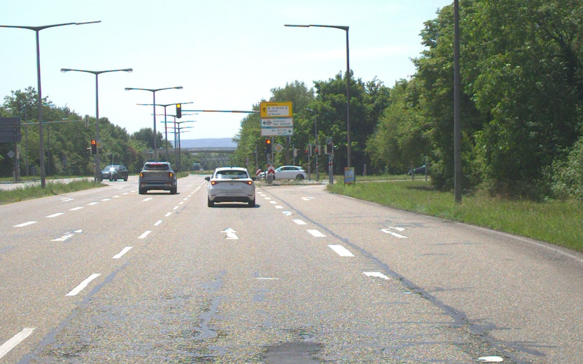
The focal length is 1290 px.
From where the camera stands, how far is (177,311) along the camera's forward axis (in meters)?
12.9

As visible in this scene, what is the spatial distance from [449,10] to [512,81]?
23.4m

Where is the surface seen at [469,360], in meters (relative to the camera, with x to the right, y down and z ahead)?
(1.35, 1.35, 9.83)

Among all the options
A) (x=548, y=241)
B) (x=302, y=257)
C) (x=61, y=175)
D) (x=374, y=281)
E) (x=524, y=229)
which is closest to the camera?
(x=374, y=281)

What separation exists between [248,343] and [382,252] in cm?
1074

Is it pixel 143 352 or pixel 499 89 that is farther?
pixel 499 89

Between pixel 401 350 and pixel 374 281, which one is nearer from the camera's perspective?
pixel 401 350

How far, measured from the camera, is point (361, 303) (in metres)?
13.7

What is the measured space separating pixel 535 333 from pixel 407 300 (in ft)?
9.09

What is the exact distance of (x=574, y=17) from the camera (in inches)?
1952

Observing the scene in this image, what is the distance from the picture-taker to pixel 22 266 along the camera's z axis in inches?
722

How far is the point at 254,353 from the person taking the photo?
1021 centimetres

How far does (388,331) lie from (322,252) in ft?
32.4

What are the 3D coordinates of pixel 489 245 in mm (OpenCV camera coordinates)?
(3493, 1115, 22852)

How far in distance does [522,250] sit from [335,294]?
25.1 ft

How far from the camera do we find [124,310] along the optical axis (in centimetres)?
1308

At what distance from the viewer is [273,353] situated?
33.7 feet

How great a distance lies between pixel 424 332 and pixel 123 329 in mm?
2707

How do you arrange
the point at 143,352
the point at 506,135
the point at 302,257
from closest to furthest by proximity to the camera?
1. the point at 143,352
2. the point at 302,257
3. the point at 506,135

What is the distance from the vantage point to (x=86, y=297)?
14280 millimetres

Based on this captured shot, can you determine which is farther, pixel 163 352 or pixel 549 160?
pixel 549 160

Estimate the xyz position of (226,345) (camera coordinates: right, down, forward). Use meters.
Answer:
(-0.54, 1.34, 10.57)

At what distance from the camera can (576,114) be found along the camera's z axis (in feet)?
155
